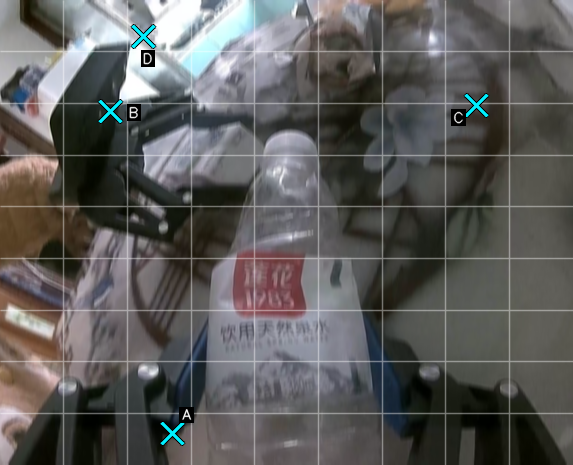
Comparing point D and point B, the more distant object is point D.
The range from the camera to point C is 5.6in.
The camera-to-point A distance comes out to 2.4in.
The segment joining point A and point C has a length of 8.7in.
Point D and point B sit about 74.1in from each other.
